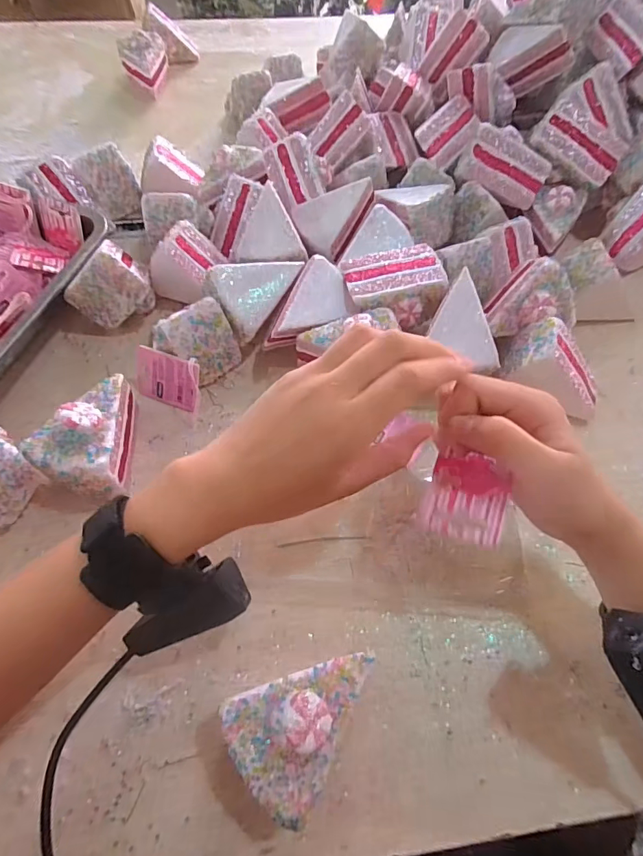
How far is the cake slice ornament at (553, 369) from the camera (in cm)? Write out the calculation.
Endpoints: (500, 349), (595, 406)
True span ≈ 9.4 cm
Span in the image = sqrt((595 - 500)^2 + (406 - 349)^2) = 111 px
Focal length ≈ 450 px
Distance from the camera = focal length * true span / span in the image = 450 * 9.4 / 111 = 38.1 cm
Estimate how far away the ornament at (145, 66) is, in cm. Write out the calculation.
Endpoints: (149, 31), (150, 94)
True span ≈ 9.4 cm
Span in the image = sqrt((150 - 149)^2 + (94 - 31)^2) = 63 px
Distance from the camera = focal length * true span / span in the image = 450 * 9.4 / 63 = 67.1 cm
